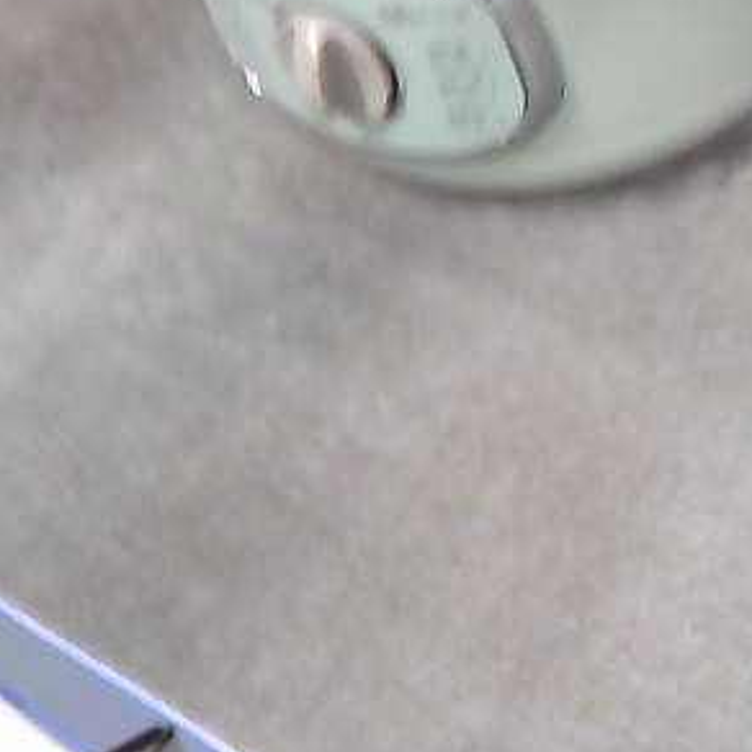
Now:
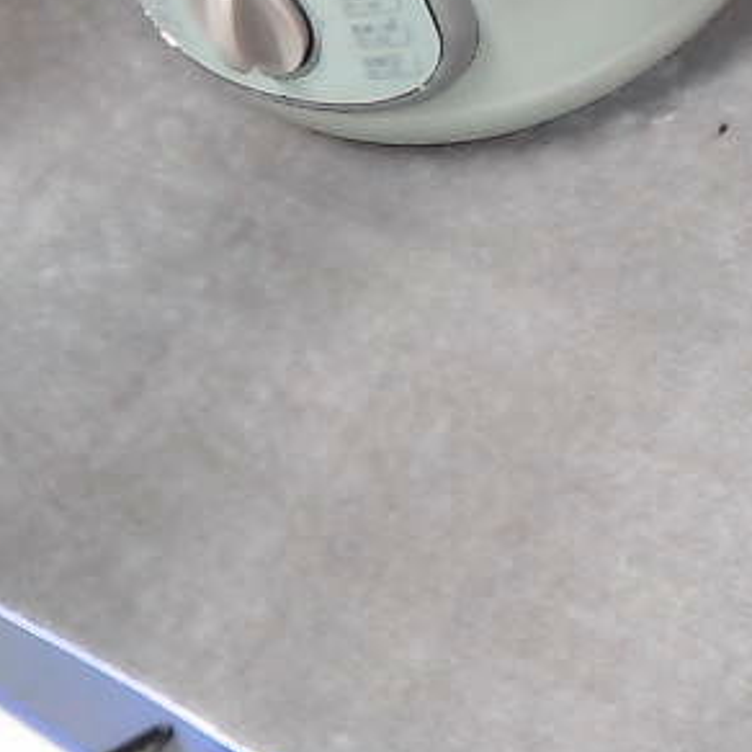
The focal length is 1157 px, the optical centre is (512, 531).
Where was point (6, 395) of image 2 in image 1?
[77, 428]
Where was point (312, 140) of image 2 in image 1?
[391, 186]
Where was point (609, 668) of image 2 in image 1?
[671, 738]
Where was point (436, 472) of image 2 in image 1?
[501, 527]
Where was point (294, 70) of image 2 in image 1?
[378, 121]
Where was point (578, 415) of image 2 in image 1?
[647, 475]
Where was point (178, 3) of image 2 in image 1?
[265, 48]
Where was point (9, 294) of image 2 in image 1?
[83, 327]
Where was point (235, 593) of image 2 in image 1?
[296, 640]
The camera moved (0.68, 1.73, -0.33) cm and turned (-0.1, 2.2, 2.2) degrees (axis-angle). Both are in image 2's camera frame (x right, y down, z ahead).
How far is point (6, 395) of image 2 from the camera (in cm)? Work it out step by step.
Same point in image 1: (77, 428)
Lens distortion: small
Without the rotation = (77, 428) rotated by (0.1, -2.2, -2.2) degrees = (22, 442)
Disparity in y = 442 − 395 = 47 px
Pixels from centre = 442 − 531 = -89 px
Depth = (focal length × move down − pixels from centre × move ahead) / disparity = (1157 × 1.73 − (-89) × (-0.33)) / 47 = (2001.61 − 29.37) / 47 = 1972.24 / 47 = 42.0 cm
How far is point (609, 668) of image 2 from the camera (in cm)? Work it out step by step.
Same point in image 1: (671, 738)
Lens distortion: small
Without the rotation = (671, 738) rotated by (0.1, -2.2, -2.2) degrees = (634, 730)
Disparity in y = 730 − 668 = 62 px
Pixels from centre = 730 − 531 = 199 px
Depth = (focal length × move down − pixels from centre × move ahead) / disparity = (1157 × 1.73 − 199 × (-0.33)) / 62 = (2001.61 − (-65.67)) / 62 = 2067.28 / 62 = 33.3 cm
